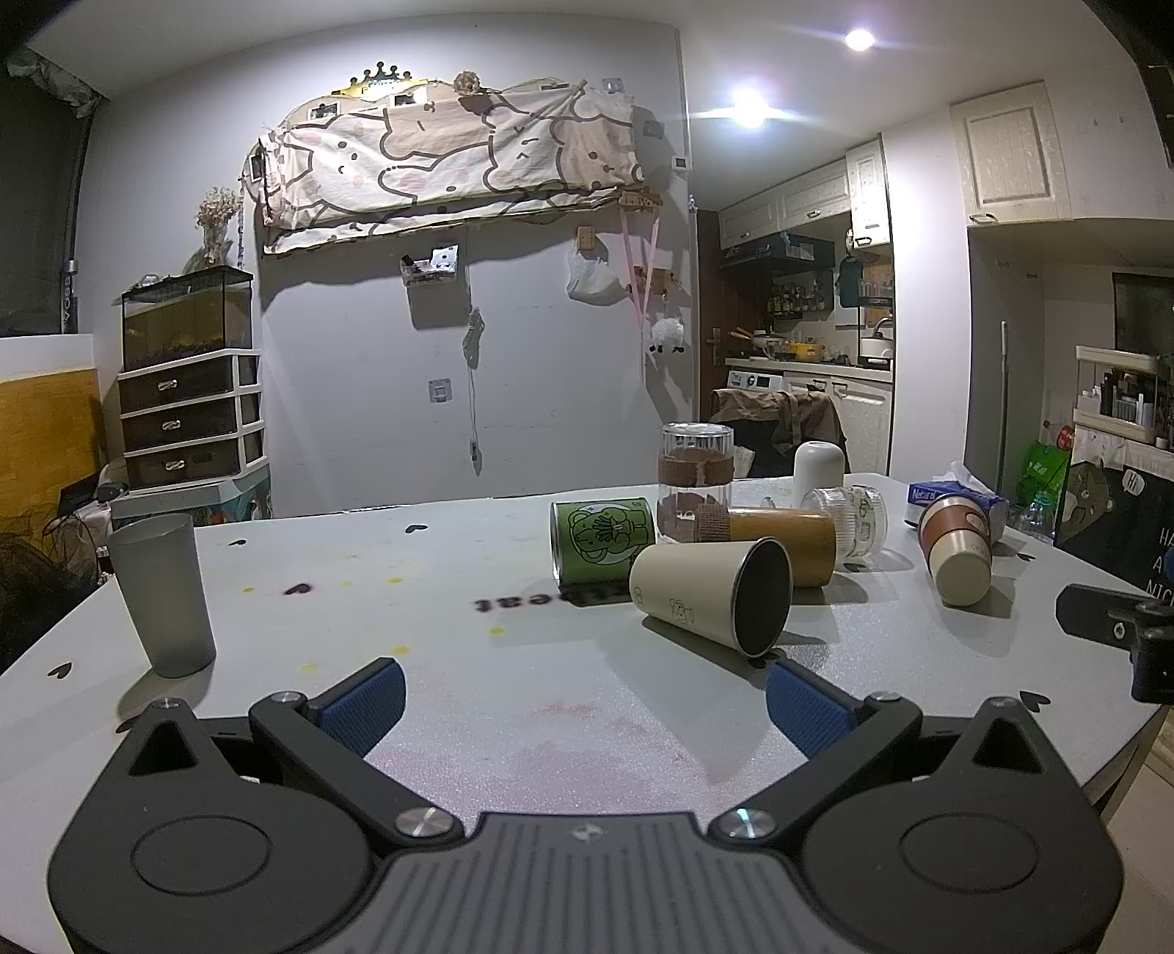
Is the green can's width under 6.5 centimetres? Return JSON. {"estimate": false}
What distance separates the cream cup from the camera in centimeters? Return JSON. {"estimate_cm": 34.8}
What's the distance from my viewpoint to the grey tumbler in centimeters? Return JSON. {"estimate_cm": 30.5}
